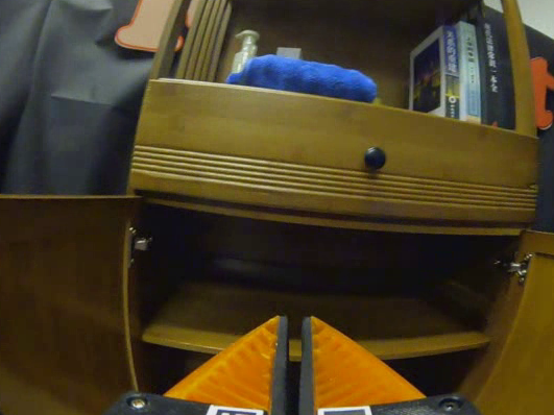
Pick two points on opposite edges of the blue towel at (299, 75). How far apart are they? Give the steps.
Actual span ≈ 16.5 cm
Edges: (245, 68), (375, 86)
Span in the image = √((375 - 245)² + (86 - 68)²) = 131 px
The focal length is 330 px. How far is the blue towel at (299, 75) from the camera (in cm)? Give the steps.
Distance from the camera = focal length · actual span / span in the image = 330 · 16.5 / 131 = 41.6 cm
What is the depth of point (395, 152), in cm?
36.5
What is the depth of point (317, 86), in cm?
39.3
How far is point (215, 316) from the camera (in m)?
0.445
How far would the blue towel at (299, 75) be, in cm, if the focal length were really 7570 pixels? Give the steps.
Distance from the camera = focal length · actual span / span in the image = 7570 · 16.5 / 131 = 953.5 cm
